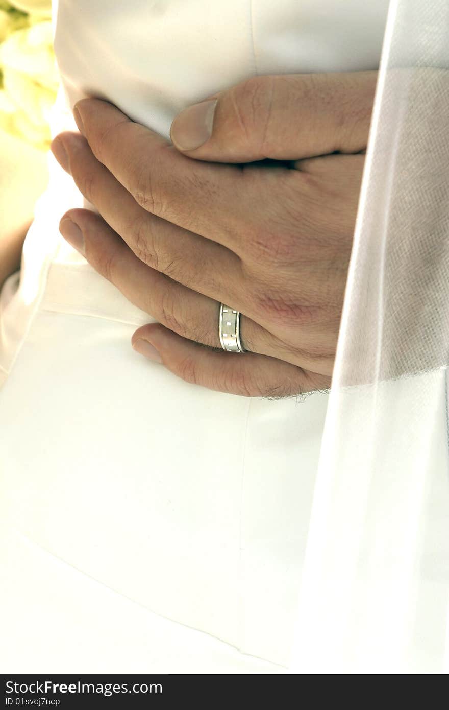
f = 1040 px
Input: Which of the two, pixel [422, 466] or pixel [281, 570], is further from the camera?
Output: pixel [281, 570]
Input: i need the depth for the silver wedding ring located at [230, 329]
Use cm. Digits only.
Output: 41.8
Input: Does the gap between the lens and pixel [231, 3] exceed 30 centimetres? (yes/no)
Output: yes
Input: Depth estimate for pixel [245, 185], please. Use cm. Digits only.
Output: 38.1
